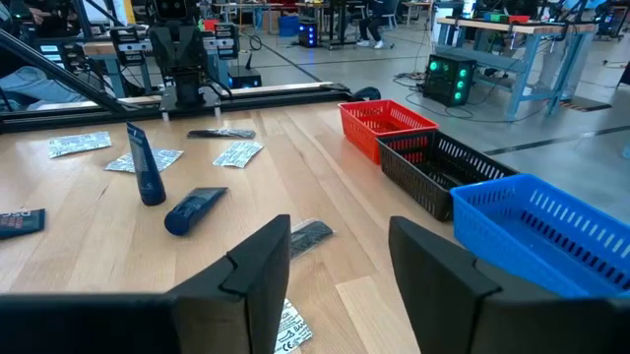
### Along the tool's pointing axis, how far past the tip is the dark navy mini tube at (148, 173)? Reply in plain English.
In the gripper's forward direction, the gap from the tips to the dark navy mini tube at (148, 173) measures 264 mm.

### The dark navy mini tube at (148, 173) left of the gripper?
yep

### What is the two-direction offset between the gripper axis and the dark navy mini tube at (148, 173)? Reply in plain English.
To center the dark navy mini tube at (148, 173) on the tool axis, the gripper moves 211 mm to the left and 78 mm down.

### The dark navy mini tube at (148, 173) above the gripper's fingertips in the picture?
Yep.

